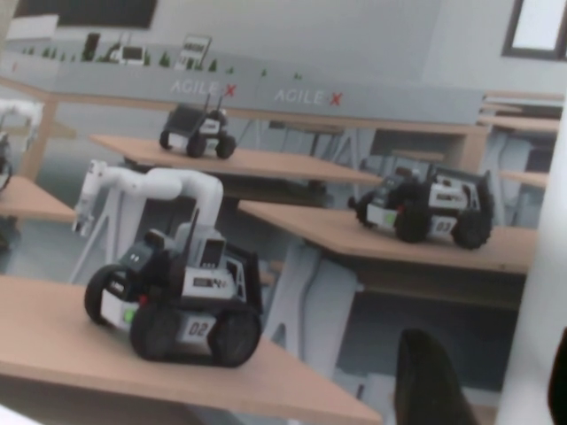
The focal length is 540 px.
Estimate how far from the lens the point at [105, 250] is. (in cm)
17.6 cm
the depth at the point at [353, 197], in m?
0.148 m
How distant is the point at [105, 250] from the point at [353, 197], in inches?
3.3 in
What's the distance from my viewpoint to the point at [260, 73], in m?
0.166 m
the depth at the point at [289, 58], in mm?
163 mm
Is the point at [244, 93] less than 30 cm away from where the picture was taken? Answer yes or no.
yes
